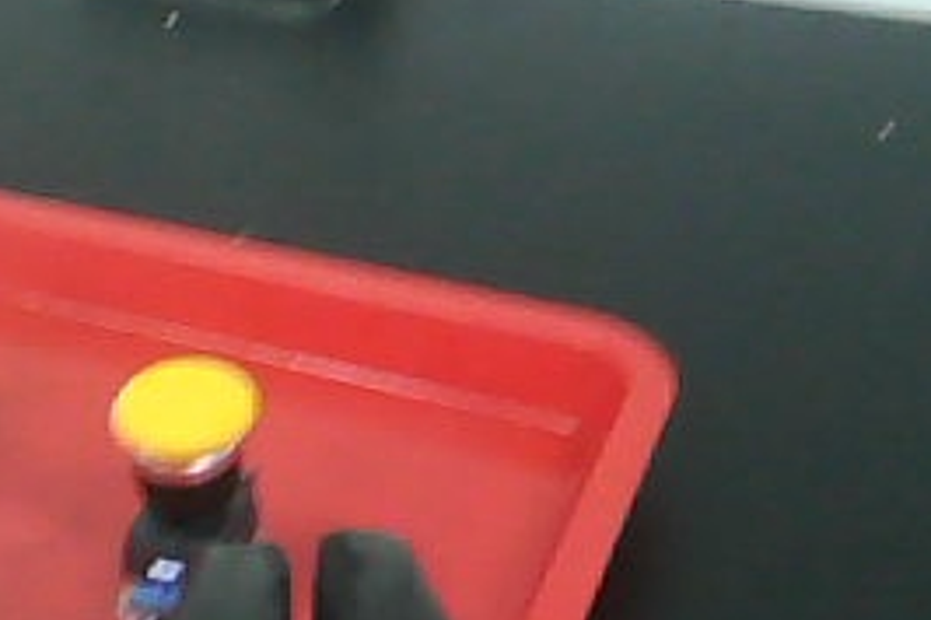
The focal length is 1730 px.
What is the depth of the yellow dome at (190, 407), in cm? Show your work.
True span ≈ 4.0 cm
Edge pixels: (116, 439), (254, 380)
Apparent span = √((254 − 116)² + (439 − 380)²) = 150 px
Depth = focal length × true span / apparent span = 1730 × 4.0 / 150 = 46.1 cm
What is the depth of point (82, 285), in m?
0.63
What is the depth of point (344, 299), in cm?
58.9
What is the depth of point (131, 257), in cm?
61.8
